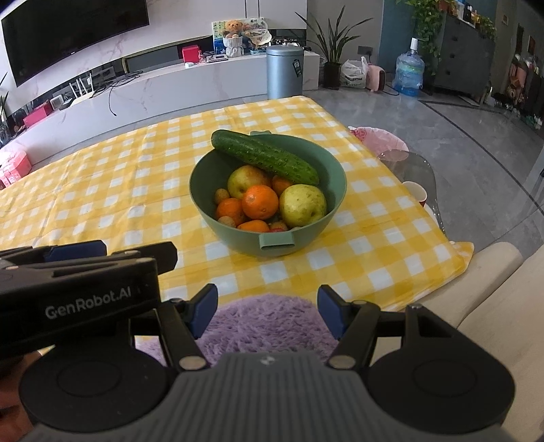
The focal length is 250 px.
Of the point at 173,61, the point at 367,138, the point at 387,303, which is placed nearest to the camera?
the point at 387,303

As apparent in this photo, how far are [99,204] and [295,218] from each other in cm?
36.8

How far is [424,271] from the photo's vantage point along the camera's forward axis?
30.2cm

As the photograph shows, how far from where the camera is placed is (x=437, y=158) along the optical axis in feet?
3.96

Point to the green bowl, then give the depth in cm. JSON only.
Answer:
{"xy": [276, 241], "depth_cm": 24.4}

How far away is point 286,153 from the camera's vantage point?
340 millimetres

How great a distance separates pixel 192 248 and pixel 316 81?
1863 mm

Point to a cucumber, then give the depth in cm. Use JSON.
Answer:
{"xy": [265, 157], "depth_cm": 33.6}

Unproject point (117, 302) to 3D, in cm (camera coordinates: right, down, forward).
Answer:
(-5.0, 2.4, 7.2)

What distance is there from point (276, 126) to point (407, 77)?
2034 millimetres

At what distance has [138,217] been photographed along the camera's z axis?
0.38 metres

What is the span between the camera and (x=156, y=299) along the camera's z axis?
0.265 ft

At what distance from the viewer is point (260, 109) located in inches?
24.34

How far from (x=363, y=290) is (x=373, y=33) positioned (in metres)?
2.45

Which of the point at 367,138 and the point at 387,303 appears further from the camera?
the point at 367,138

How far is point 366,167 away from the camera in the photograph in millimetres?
446

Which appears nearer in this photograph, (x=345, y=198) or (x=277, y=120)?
(x=345, y=198)

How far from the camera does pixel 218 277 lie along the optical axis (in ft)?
1.02

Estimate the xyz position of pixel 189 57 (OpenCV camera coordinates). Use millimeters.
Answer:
(-560, -1222, 1461)
